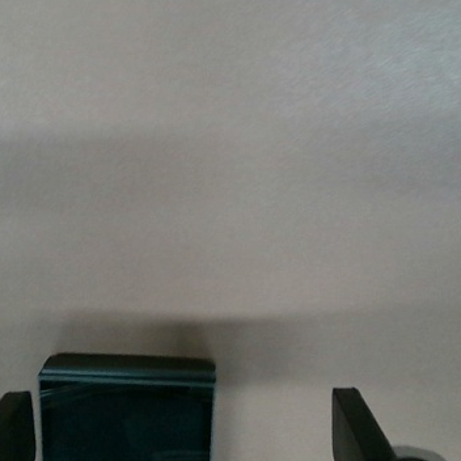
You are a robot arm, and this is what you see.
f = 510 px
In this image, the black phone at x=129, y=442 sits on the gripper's left.
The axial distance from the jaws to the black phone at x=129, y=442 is 35 mm.
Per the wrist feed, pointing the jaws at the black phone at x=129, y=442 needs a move down.
